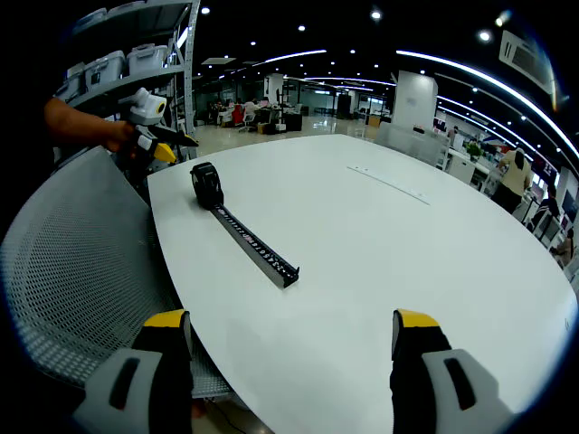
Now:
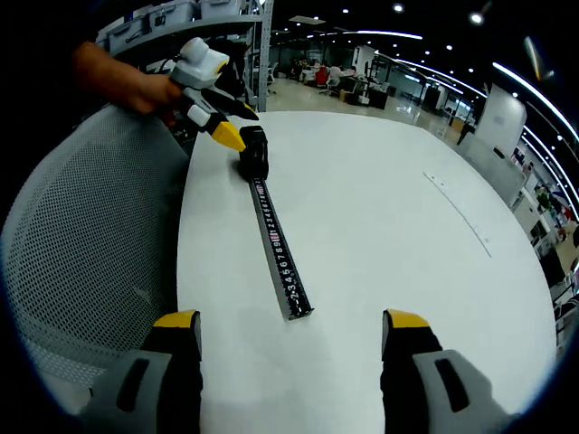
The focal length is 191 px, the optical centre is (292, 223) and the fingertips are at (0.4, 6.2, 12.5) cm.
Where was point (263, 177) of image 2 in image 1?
[221, 203]
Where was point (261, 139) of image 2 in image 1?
[213, 171]
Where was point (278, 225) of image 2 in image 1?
[247, 230]
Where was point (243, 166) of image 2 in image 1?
[202, 198]
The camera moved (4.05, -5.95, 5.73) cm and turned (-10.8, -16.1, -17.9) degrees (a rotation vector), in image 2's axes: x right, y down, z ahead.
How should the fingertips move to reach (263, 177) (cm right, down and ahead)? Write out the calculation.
In image 1: (221, 203)
Lens distortion: too large to triangulate
Estimated depth ≈ 32.1 cm
Right of the camera ≈ -5.0 cm
Down from the camera ≈ -8.0 cm
From the fingertips = (right, down, depth) - fingertips = (-5.0, -8.0, 32.1) - (0.4, 6.2, 12.5) = (-5.4, -14.2, 19.6) cm
Is that point where the fingertips would close? no
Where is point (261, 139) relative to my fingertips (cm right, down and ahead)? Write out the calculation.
In image 1: (213, 171)
Lens distortion: too large to triangulate
Estimated depth ≈ 29.3 cm
Right of the camera ≈ -5.1 cm
Down from the camera ≈ -14.0 cm
From the fingertips = (right, down, depth) - fingertips = (-5.1, -14.0, 29.3) - (0.4, 6.2, 12.5) = (-5.5, -20.2, 16.8) cm
Is that point where the fingertips would close? no
